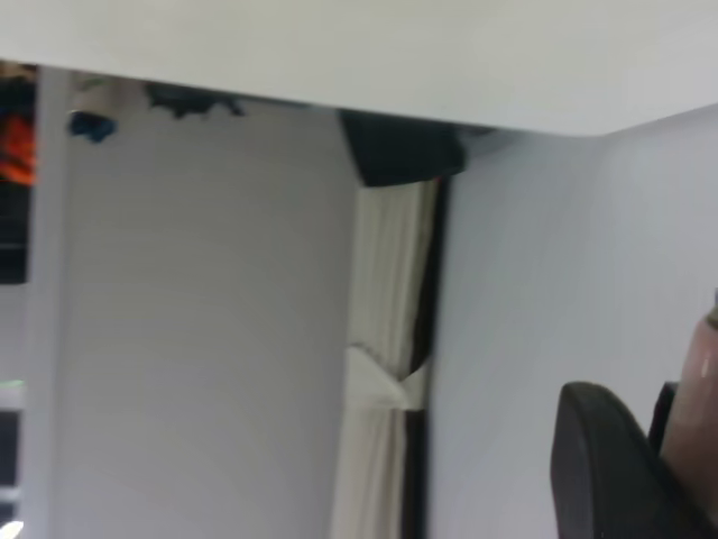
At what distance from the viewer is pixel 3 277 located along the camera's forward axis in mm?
3018

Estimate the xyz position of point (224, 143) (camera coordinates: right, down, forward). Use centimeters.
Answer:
(-30.4, -28.9, 147.9)

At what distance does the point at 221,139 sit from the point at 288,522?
853mm

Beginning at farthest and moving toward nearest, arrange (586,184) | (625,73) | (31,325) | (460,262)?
(31,325)
(460,262)
(586,184)
(625,73)

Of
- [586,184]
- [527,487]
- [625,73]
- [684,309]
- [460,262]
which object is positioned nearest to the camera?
[625,73]

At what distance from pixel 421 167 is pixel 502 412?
0.40 m

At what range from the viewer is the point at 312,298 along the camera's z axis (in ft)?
4.95

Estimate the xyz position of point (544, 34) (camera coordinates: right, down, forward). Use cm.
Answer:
(9.7, -13.3, 37.9)

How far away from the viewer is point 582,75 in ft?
1.47

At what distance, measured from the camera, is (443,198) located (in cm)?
122.6

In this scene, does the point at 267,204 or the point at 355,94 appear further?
the point at 267,204

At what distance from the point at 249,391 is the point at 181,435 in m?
0.17

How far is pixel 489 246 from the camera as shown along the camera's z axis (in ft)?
3.28

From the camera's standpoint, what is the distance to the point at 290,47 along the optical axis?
45.5cm

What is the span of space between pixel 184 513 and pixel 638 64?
138.9 cm

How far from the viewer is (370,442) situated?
51.89 inches

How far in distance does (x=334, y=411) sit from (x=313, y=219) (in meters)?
0.43

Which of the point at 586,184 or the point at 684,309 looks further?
the point at 586,184

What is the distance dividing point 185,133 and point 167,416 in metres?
0.61

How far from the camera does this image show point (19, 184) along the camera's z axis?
2.90 metres

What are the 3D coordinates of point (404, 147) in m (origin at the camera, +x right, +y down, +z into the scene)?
(0.061, -0.210, 1.107)

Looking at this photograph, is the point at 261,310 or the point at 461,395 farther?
the point at 261,310

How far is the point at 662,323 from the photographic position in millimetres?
595
